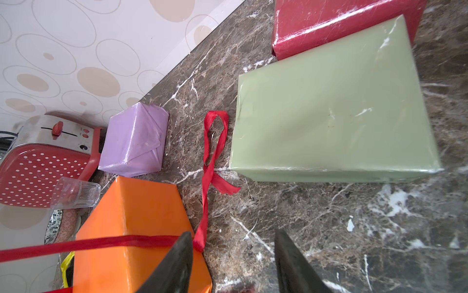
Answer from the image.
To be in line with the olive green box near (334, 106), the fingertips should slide 9.3 cm right.
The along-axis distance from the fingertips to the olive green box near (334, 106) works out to 8.9 cm.
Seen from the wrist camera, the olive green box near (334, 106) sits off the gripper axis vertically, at 5.0 cm up.
